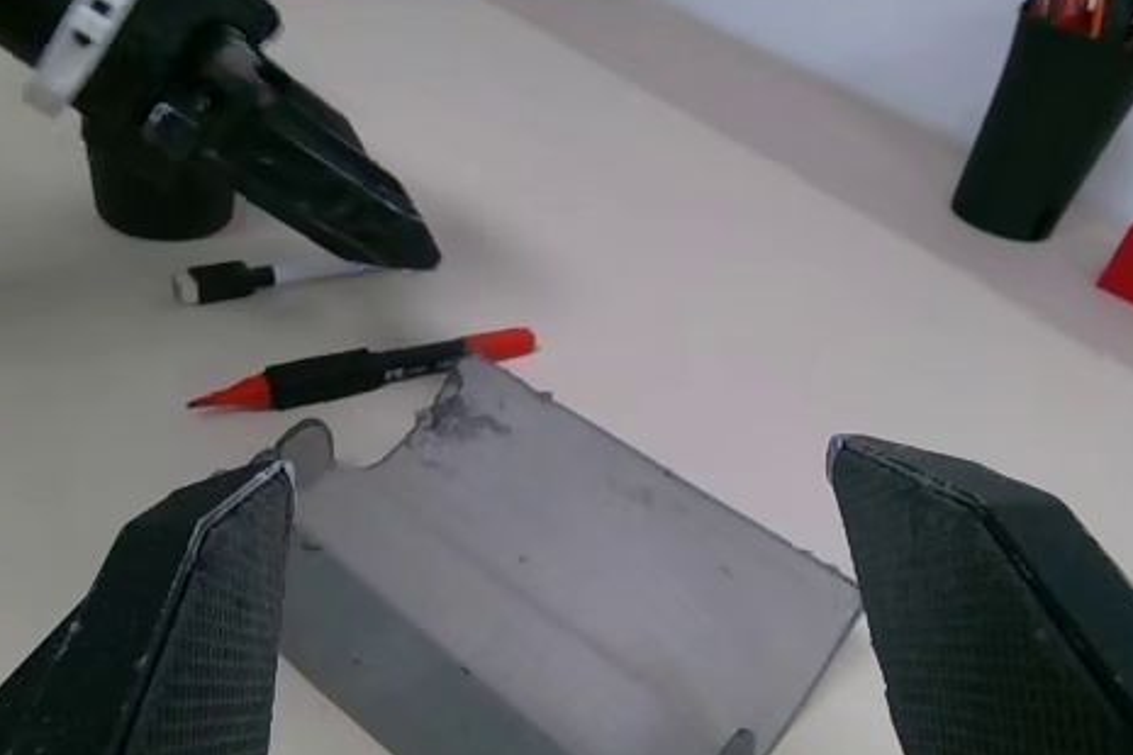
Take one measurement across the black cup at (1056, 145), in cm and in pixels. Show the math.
True span ~ 11.6 cm
Endpoints: (1022, 239), (1095, 40)
Span in pixels = sqrt((1095 - 1022)**2 + (239 - 40)**2) = 212 px
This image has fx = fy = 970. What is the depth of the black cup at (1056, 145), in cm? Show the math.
Depth = focal length * true span / span in pixels = 970 * 11.6 / 212 = 53.1 cm
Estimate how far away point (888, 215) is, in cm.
57.4
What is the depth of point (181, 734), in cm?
6.8
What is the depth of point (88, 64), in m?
0.245
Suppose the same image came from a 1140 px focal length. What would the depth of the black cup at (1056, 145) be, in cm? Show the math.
Depth = focal length * true span / span in pixels = 1140 * 11.6 / 212 = 62.4 cm
